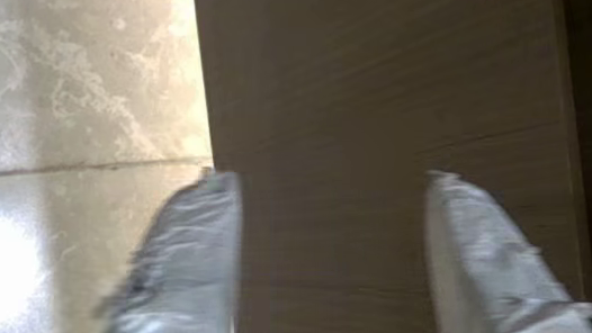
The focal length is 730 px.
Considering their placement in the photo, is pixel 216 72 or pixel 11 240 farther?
pixel 11 240

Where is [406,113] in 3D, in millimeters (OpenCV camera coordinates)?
(42, -20, 279)

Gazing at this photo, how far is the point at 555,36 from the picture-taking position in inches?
8.60

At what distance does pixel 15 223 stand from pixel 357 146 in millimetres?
378

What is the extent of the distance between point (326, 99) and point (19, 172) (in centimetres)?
35.8

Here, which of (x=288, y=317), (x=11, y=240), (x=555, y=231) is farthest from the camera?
(x=11, y=240)

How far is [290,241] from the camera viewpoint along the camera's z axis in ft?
1.199

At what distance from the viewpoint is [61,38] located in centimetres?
61.8

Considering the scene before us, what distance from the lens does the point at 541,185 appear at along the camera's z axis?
0.225 meters

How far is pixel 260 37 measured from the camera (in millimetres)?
375

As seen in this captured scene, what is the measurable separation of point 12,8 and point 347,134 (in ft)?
1.313

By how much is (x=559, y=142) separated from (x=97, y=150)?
0.473m

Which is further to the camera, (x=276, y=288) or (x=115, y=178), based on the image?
(x=115, y=178)

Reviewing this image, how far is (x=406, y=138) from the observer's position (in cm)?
28.0

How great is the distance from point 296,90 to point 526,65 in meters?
0.140

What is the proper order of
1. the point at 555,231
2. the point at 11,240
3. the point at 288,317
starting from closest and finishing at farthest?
the point at 555,231, the point at 288,317, the point at 11,240

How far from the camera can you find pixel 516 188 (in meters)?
0.234

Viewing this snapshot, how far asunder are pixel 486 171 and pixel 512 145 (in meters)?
0.015

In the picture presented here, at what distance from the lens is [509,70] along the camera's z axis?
233 mm

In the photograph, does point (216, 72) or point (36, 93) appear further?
point (36, 93)

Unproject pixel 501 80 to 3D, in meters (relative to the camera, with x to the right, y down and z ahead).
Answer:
(0.065, -0.027, 0.237)

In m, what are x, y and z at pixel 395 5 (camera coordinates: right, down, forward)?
(0.037, -0.060, 0.279)

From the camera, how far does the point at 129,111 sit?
2.093 feet
